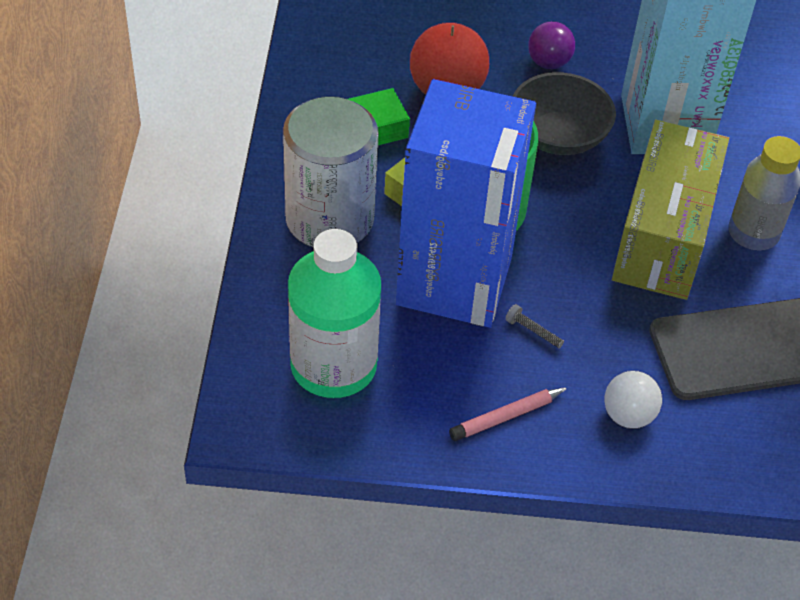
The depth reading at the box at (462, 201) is 108.1 cm.
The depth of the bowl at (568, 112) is 133.4 cm.
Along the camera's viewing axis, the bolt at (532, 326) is 117.6 cm out.
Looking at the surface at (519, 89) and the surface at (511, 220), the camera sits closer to the surface at (511, 220).
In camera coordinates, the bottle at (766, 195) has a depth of 119.8 cm.
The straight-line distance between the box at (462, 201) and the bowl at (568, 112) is 29.1 cm.
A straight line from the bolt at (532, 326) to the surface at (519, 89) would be 24.7 cm long.
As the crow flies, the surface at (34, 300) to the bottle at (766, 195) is 83.9 cm.
